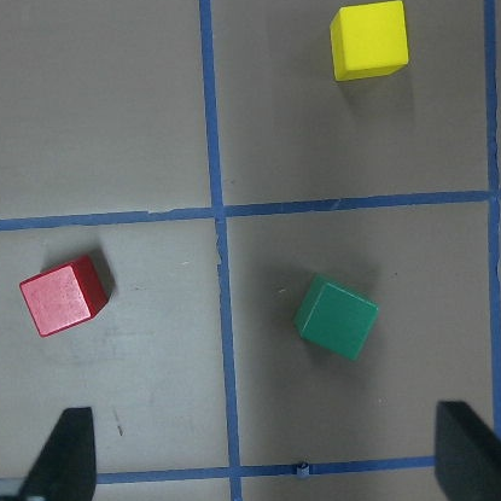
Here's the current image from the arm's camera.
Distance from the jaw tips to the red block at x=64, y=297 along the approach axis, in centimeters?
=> 29.0 cm
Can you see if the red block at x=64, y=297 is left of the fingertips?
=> yes
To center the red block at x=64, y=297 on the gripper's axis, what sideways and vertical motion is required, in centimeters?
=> left by 13.6 cm, down by 4.0 cm
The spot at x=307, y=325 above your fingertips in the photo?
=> yes
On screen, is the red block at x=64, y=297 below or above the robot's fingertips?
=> above
